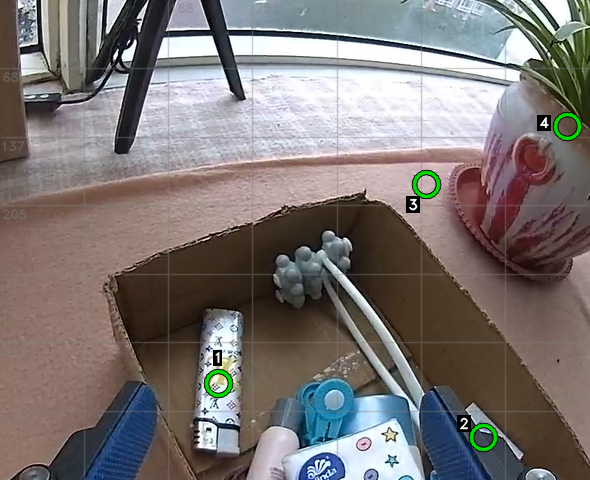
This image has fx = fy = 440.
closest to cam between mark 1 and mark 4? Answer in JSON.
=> {"result": "mark 1"}
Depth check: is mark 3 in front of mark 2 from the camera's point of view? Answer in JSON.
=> {"result": false}
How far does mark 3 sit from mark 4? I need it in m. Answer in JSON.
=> {"result_m": 0.160}
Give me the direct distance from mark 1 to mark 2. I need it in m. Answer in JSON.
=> {"result_m": 0.148}
